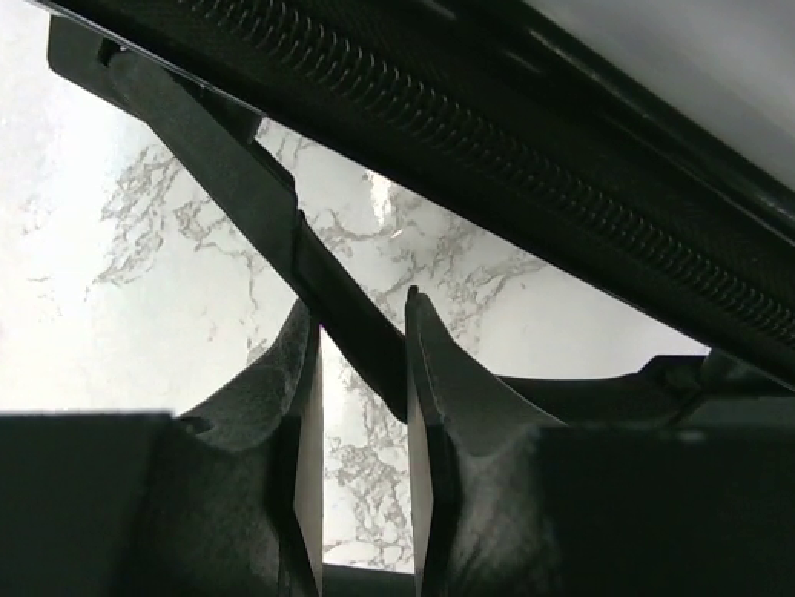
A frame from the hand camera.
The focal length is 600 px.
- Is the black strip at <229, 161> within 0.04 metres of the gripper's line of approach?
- Nope
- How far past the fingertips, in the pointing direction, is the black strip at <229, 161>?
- About 0.006 metres
